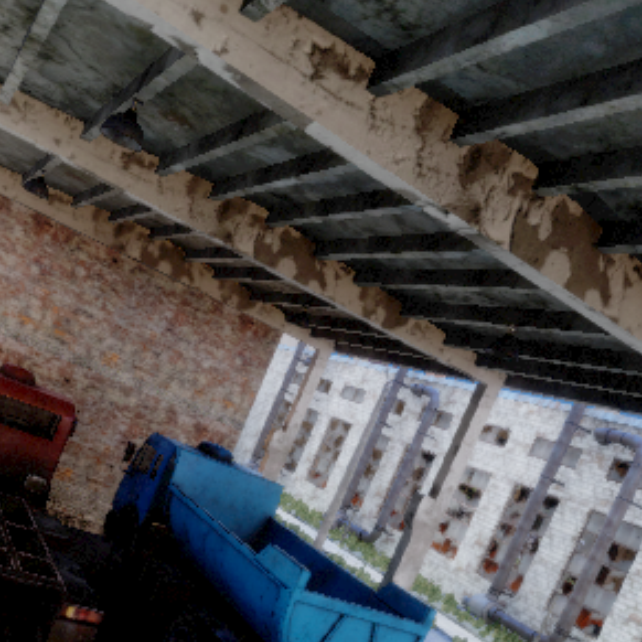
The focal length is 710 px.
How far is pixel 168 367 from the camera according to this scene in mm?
20135

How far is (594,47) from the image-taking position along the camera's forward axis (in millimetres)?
5696

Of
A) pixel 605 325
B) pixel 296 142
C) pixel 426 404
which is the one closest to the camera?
pixel 605 325

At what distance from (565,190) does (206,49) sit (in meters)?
3.67

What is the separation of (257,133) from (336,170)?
106cm

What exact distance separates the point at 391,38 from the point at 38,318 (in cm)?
1446

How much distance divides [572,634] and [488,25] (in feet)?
103

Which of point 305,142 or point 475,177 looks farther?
point 305,142

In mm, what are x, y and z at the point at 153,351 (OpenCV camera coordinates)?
(-4839, 950, 19862)

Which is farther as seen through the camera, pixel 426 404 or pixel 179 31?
pixel 426 404

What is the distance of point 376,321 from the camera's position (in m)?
14.2

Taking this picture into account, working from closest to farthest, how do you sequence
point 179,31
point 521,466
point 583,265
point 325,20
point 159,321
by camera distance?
point 179,31 → point 325,20 → point 583,265 → point 159,321 → point 521,466

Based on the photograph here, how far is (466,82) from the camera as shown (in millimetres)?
6694

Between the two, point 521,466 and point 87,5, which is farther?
point 521,466

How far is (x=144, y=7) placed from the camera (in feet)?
18.5

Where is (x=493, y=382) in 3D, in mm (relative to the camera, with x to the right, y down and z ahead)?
(3602, 1469, 15895)

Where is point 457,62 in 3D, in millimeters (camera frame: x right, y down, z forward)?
(935, -1800, 5793)

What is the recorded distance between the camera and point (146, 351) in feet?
64.9

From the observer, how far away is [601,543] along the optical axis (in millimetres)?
30659

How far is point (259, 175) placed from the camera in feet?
35.3

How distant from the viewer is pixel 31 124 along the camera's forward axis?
10.8 metres

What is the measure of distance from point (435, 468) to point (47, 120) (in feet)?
114

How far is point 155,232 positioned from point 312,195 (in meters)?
8.13
